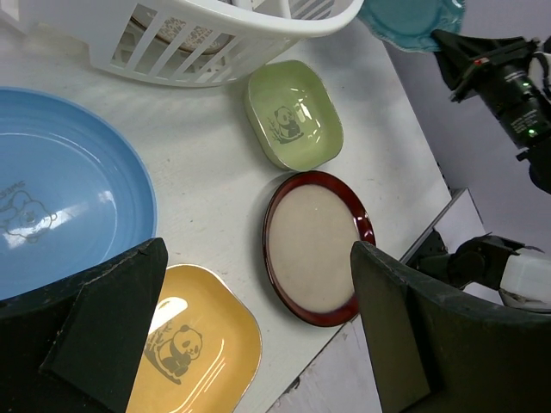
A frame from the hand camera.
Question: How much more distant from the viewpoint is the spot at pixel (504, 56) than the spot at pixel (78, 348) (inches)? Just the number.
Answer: 14.0

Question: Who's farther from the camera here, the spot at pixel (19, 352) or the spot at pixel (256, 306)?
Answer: spot at pixel (256, 306)

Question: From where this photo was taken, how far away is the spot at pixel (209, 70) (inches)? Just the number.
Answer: 14.2

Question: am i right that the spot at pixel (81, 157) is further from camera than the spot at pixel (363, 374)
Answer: no

